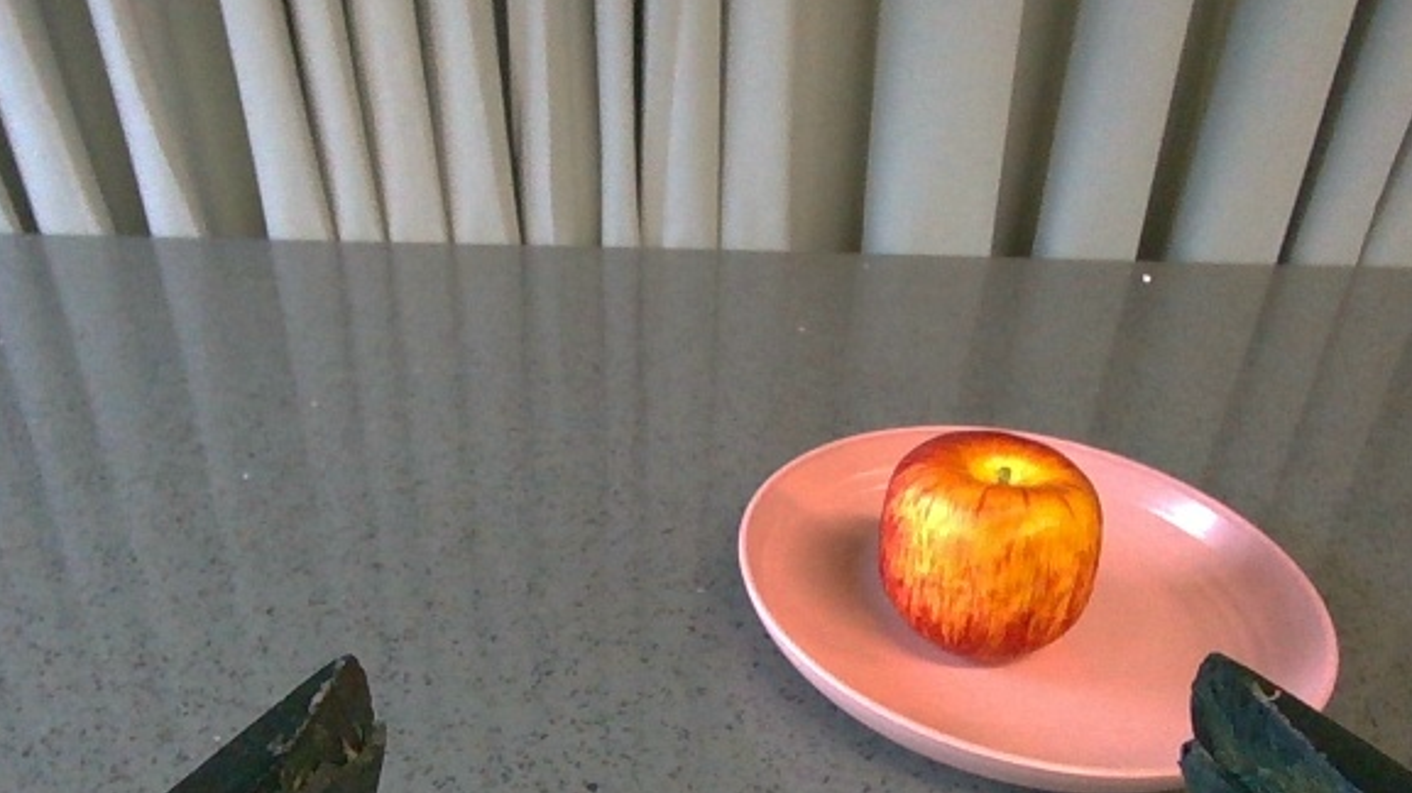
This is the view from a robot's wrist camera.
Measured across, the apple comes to 67 millimeters.
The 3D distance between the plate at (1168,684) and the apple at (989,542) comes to 89 millimeters.
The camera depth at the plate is 320 millimeters.
